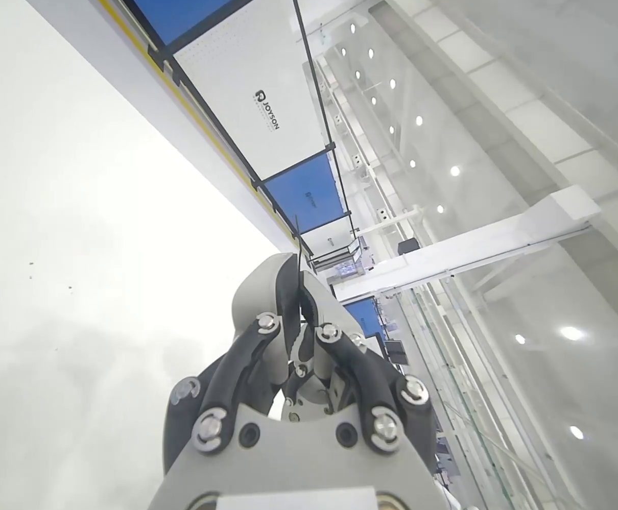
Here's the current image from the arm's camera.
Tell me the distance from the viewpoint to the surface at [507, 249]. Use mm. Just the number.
3070
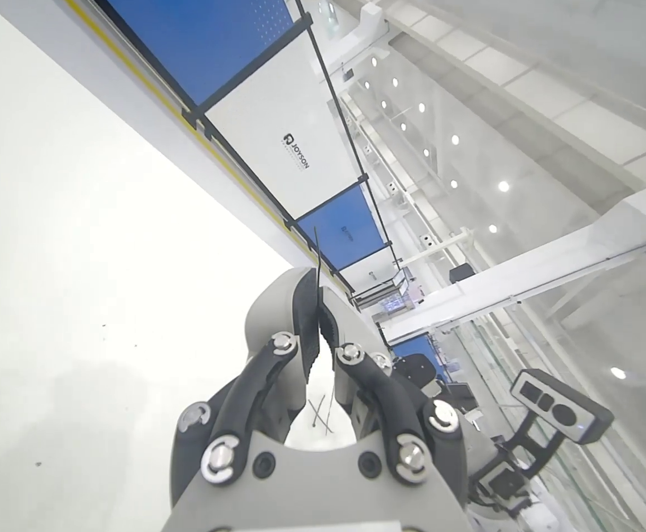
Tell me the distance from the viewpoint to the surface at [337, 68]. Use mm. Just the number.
5166
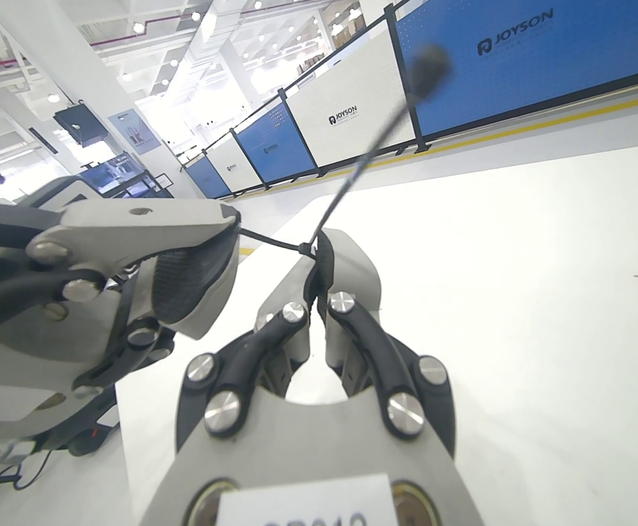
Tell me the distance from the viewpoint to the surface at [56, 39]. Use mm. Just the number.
3368
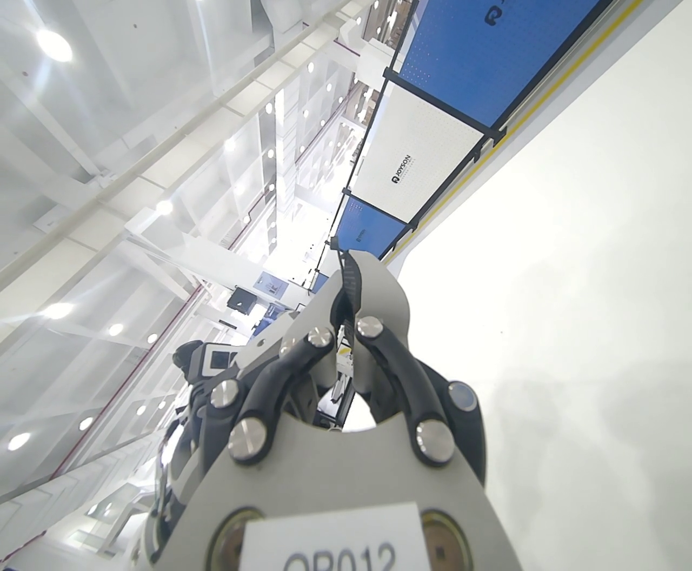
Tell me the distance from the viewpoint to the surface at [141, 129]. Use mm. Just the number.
5746
